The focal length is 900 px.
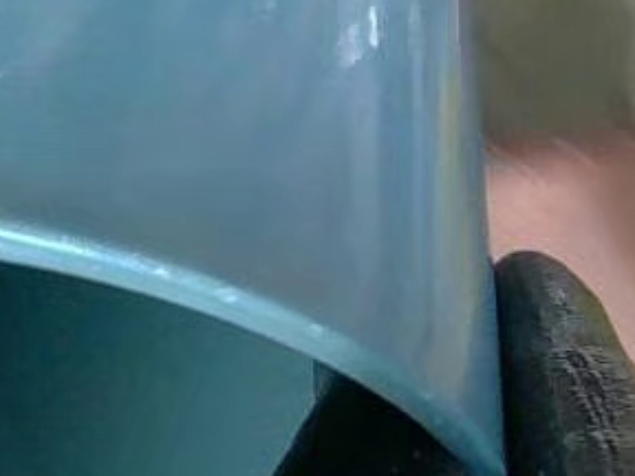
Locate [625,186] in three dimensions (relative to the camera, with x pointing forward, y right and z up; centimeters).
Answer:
(22.7, 8.1, 1.4)

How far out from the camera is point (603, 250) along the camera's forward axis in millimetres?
212

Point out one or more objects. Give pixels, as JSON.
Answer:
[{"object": "blue cup", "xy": [128, 148]}]

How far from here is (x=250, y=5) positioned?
0.07 metres

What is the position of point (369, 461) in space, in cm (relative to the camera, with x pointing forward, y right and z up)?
(6.0, 0.4, -1.5)

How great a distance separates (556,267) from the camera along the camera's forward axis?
0.282 ft

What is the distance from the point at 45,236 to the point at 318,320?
0.02m

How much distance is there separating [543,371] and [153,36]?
40 mm

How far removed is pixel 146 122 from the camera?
0.06m

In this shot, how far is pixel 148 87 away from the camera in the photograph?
0.07 m

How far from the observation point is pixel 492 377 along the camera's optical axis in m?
0.07

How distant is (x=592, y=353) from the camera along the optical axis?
7.0 centimetres

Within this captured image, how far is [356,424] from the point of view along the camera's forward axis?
6.3 centimetres
